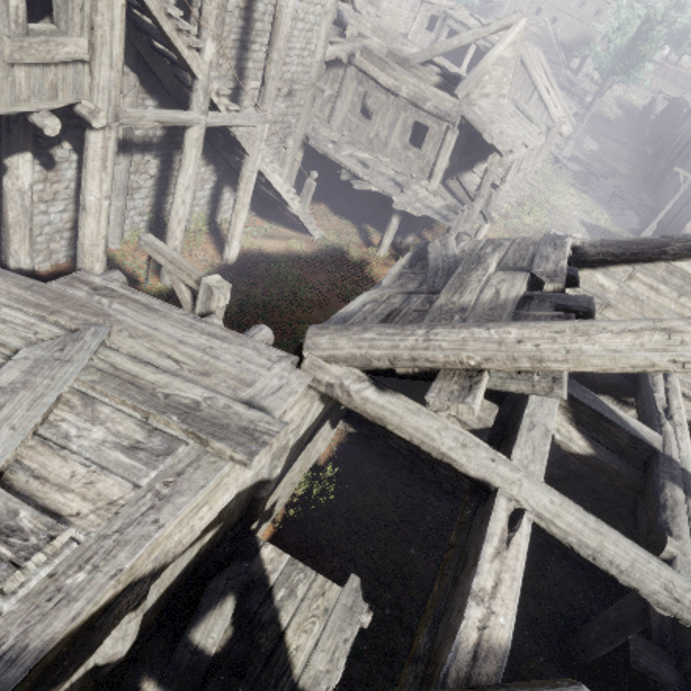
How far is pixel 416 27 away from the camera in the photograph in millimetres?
35562

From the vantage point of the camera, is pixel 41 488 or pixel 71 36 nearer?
pixel 41 488

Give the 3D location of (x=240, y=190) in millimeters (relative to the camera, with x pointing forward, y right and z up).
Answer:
(14603, -2882, 4263)

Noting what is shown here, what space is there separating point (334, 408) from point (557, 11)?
7631cm

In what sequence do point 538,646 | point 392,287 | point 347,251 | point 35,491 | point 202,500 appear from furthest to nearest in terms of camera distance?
point 347,251 > point 538,646 > point 392,287 > point 202,500 > point 35,491

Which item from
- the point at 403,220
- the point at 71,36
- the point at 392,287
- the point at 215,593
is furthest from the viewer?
the point at 403,220

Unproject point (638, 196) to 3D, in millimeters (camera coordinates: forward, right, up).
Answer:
(43303, 25713, 12866)

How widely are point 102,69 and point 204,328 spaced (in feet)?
22.1

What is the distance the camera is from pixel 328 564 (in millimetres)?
9470

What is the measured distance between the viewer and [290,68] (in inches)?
656

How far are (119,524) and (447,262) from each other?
549 cm

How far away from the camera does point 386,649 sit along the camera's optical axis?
334 inches

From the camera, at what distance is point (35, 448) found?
359 centimetres

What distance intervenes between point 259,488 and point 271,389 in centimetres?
212

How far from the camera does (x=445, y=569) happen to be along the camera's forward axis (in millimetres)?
4342

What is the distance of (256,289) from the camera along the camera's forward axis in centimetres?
1508

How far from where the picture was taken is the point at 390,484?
11.4 meters

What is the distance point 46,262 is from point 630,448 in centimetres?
1359

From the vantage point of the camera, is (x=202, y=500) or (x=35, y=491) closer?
(x=35, y=491)

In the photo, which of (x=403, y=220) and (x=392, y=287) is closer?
(x=392, y=287)

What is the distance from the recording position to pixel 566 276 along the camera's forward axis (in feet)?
21.2

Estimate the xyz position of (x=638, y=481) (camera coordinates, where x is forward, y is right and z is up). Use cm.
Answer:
(642, 397, -186)

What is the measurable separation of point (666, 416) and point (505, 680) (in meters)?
5.73
